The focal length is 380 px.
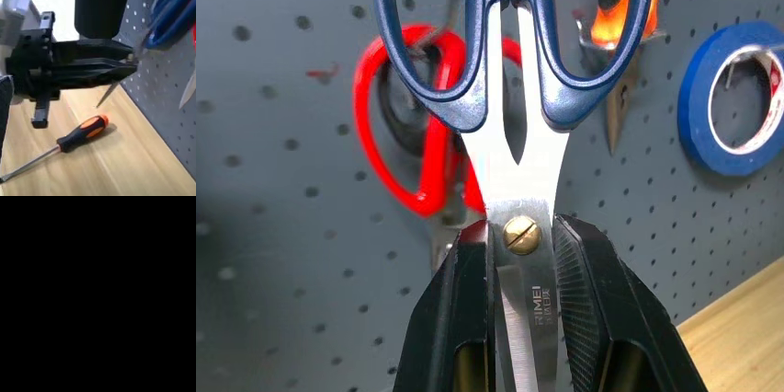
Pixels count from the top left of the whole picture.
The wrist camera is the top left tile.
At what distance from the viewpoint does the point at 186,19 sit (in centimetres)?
30.7

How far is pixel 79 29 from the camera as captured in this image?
0.51m

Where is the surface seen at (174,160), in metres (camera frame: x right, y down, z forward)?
(0.105, 0.085, 0.523)

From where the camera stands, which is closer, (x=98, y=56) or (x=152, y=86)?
(x=98, y=56)

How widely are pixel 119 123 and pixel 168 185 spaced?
0.13 metres

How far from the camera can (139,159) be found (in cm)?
52.5

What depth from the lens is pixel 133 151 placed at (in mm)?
537

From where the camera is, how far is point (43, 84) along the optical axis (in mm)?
344

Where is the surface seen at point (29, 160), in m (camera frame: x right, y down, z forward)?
(-0.094, 0.085, 0.526)

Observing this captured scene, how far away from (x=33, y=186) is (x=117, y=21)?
24.1 cm

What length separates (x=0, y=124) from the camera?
95 millimetres

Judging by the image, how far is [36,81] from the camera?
0.34 m

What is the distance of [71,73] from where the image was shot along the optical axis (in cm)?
34.4

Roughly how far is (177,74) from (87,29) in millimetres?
134

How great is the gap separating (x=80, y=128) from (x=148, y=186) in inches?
5.04
